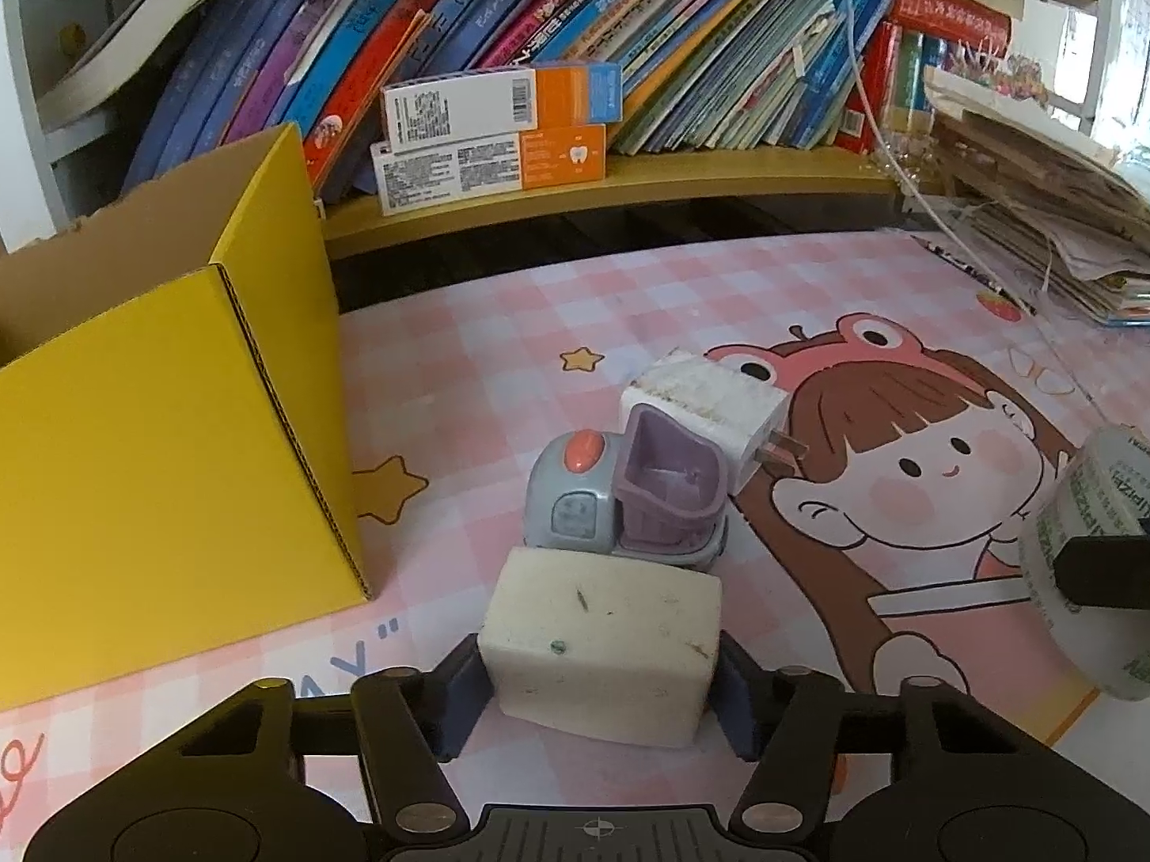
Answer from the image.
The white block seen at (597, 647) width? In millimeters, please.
51 millimeters
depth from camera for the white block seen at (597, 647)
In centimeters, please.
12.2 centimeters
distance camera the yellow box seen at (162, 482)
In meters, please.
0.115 meters
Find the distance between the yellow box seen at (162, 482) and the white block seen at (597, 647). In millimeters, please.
113 millimeters
